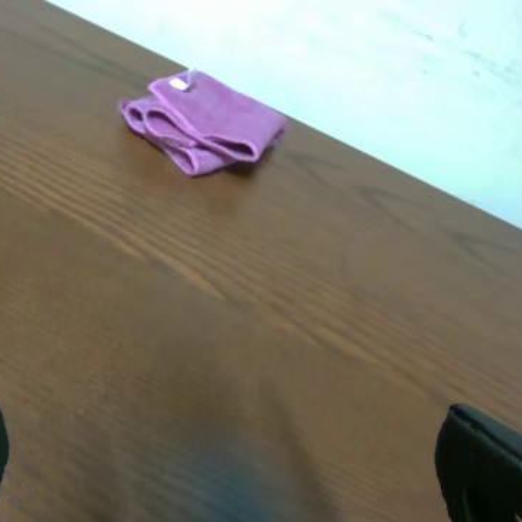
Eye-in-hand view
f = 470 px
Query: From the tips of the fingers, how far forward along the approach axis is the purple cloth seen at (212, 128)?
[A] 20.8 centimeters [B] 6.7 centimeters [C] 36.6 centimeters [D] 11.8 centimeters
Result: [C]
